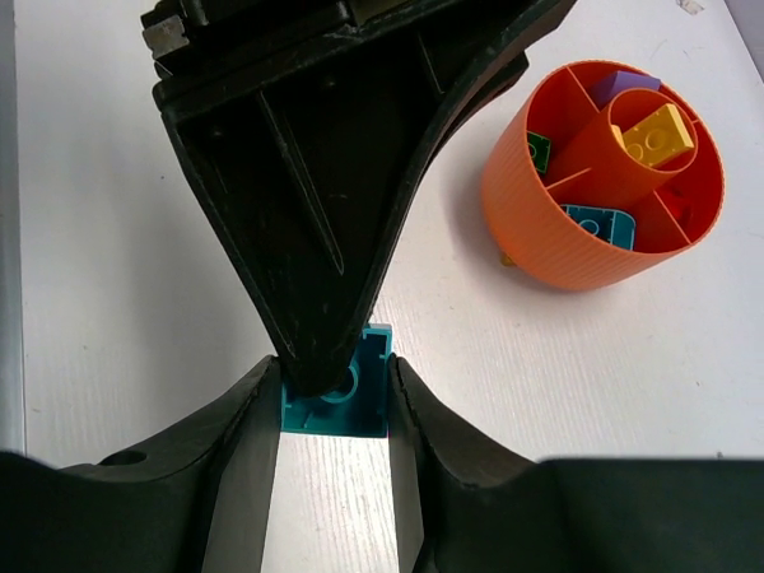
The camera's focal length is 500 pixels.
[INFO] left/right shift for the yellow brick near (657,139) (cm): right 19.9
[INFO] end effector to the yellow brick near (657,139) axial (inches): 8.2
